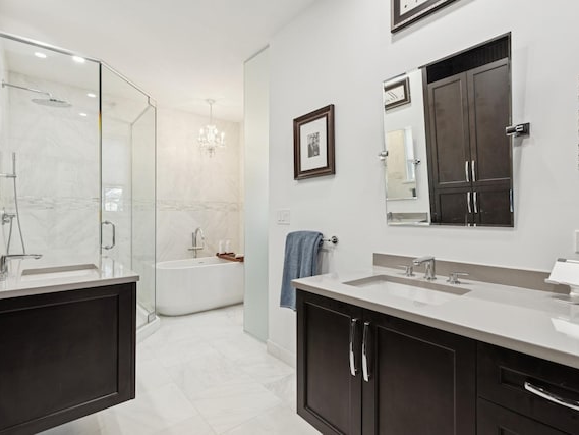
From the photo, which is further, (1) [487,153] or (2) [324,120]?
(2) [324,120]

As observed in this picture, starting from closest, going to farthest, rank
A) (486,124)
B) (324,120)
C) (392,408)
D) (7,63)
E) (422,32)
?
(392,408) < (486,124) < (422,32) < (324,120) < (7,63)

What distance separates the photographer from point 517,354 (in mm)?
834

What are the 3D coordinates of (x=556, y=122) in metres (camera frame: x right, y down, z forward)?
(1.03, -0.37, 1.21)

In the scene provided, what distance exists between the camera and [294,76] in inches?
99.9

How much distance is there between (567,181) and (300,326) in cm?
128

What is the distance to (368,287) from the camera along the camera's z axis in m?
1.63

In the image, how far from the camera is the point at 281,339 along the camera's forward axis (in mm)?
2650

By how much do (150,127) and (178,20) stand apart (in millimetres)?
1624

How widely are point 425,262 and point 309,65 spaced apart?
5.53 feet

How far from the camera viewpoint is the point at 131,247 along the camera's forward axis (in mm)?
3525

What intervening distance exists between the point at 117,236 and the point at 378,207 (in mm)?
2738

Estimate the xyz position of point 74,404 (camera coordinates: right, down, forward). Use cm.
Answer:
(-103, 90, 151)

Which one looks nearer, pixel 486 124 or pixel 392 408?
pixel 392 408

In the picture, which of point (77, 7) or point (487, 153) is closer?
point (487, 153)

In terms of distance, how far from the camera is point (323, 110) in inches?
88.2

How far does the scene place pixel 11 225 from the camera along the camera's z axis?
2.74m

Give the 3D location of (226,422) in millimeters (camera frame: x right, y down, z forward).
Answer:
(-368, 1197, 1842)

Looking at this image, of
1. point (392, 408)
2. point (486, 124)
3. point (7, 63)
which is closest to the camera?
point (392, 408)

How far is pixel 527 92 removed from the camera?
1.28 m

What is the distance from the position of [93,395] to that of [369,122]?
6.88 feet

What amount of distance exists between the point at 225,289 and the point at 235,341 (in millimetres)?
1128

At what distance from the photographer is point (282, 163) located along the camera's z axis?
2.68 metres
